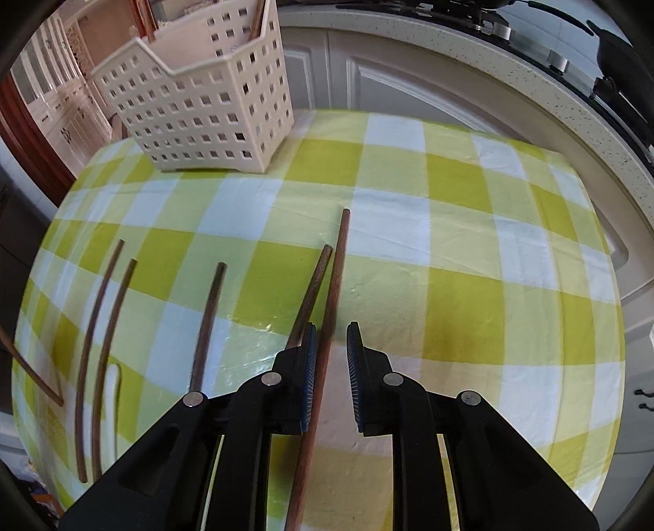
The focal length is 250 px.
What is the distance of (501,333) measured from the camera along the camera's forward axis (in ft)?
0.422

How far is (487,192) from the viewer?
0.578 ft

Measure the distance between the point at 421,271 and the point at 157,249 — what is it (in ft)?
0.656

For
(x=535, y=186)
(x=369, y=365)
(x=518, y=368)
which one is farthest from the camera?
(x=535, y=186)

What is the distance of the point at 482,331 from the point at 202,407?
150 millimetres

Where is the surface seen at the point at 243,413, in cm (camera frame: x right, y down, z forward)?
(-2.5, 4.2, 6.2)

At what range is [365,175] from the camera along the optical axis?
0.187 metres

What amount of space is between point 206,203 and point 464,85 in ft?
1.235

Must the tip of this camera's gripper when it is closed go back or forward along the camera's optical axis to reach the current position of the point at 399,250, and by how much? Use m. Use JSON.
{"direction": "forward", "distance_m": 0.028}

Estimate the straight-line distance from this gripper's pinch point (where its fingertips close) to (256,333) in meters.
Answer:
0.045

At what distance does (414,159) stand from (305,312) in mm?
156

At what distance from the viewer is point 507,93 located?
0.206 m

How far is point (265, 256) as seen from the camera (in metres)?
0.162

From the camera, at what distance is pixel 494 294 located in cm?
14.0

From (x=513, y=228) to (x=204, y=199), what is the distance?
0.255 metres

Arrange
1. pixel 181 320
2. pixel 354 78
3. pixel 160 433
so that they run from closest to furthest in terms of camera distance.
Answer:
pixel 160 433, pixel 181 320, pixel 354 78

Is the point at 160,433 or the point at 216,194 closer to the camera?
the point at 160,433

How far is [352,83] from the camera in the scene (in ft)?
1.415

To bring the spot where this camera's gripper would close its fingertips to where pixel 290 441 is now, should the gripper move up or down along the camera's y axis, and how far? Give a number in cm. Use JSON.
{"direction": "down", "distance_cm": 5.6}

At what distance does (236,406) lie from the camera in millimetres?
64

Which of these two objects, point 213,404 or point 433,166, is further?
point 433,166

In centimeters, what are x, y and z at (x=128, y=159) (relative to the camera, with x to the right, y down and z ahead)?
(-28.5, -15.7, 24.8)

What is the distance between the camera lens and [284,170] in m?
0.196

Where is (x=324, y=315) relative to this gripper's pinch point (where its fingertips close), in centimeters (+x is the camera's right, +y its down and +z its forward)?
(-0.4, -1.1, 1.3)

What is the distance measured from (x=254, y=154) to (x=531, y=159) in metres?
0.293

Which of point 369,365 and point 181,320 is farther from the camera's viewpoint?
point 181,320

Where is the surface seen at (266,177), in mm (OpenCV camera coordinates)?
(-51, -76, 194)
